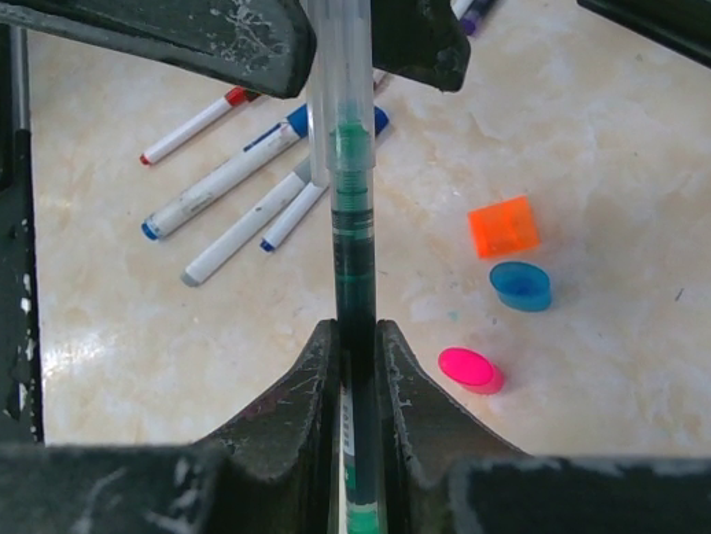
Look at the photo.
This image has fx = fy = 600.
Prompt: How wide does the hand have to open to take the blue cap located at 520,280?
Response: About 2.5 cm.

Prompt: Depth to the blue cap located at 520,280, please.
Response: About 26.6 cm.

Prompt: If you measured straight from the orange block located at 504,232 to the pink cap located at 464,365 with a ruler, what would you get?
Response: About 7.1 cm.

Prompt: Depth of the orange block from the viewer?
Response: About 29.2 cm.

